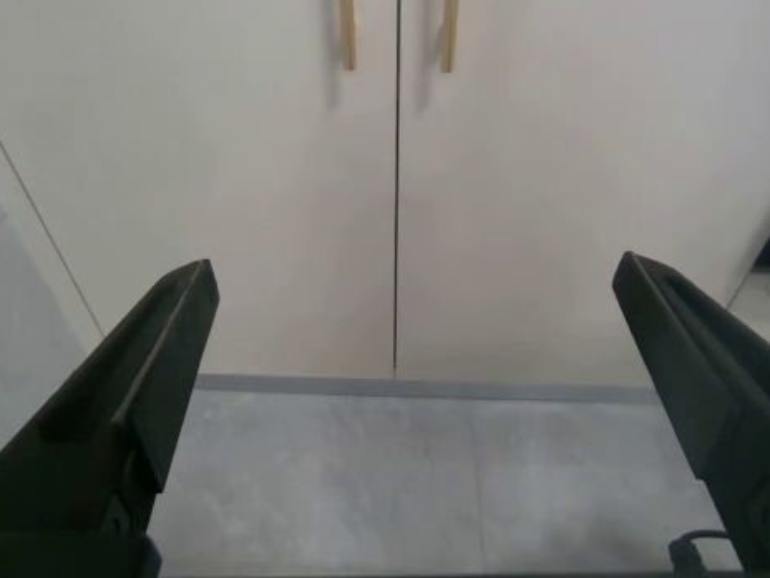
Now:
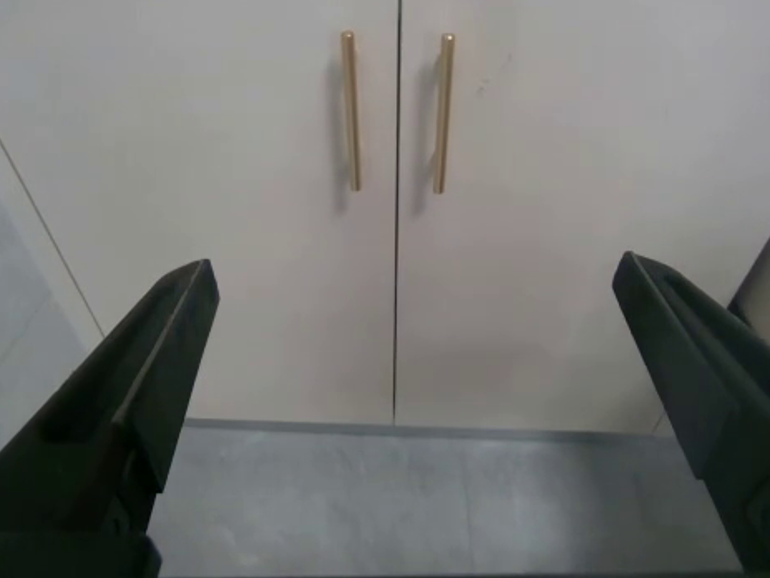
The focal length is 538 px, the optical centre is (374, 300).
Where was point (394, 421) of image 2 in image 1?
[395, 375]
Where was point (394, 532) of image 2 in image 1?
[395, 498]
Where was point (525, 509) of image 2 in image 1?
[539, 474]
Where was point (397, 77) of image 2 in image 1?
out of view
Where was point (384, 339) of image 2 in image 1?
[383, 275]
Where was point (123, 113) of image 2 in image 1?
out of view
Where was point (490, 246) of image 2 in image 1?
[505, 154]
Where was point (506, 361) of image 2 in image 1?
[521, 301]
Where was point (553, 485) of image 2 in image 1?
[569, 449]
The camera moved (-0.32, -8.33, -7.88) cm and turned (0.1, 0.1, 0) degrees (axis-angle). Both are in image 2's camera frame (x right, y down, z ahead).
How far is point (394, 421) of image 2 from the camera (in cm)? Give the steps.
Same point in image 1: (395, 375)
Lens distortion: small
With the camera's turn undone = (395, 375) rotated by (-0.1, -0.1, 0) degrees = (394, 376)
Shift in y = 376 - 421 = -45 px
Pixels from centre = 376 - 300 = 76 px
Depth = (focal length * move down - pixels from centre * move ahead) / shift = (538 * (-8.33) - 76 * (-7.88)) / (-45) = (-4481.54 - (-598.88)) / (-45) = -3882.66 / (-45) = 86.3 cm
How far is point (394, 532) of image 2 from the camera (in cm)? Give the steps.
Same point in image 1: (395, 498)
Lens distortion: small
With the camera's turn undone = (395, 498) rotated by (-0.1, -0.1, 0) degrees = (394, 499)
Shift in y = 499 - 532 = -33 px
Pixels from centre = 499 - 300 = 199 px
Depth = (focal length * move down - pixels from centre * move ahead) / shift = (538 * (-8.33) - 199 * (-7.88)) / (-33) = (-4481.54 - (-1568.12)) / (-33) = -2913.42 / (-33) = 88.3 cm
